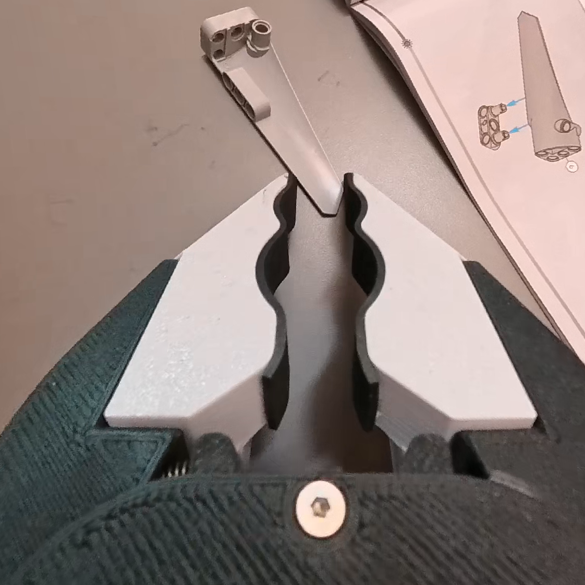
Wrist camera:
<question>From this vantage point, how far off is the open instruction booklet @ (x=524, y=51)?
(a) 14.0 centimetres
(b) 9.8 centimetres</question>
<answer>(a)</answer>
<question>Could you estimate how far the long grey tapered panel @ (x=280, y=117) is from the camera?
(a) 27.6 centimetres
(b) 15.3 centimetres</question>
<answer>(b)</answer>
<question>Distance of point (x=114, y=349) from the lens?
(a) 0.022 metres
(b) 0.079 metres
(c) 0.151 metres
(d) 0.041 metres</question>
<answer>(b)</answer>
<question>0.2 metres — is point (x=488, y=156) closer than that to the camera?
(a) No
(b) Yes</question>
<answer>(b)</answer>
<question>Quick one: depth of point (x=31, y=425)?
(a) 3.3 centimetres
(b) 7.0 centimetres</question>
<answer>(b)</answer>
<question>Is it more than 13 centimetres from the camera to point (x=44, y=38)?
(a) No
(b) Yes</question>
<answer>(b)</answer>
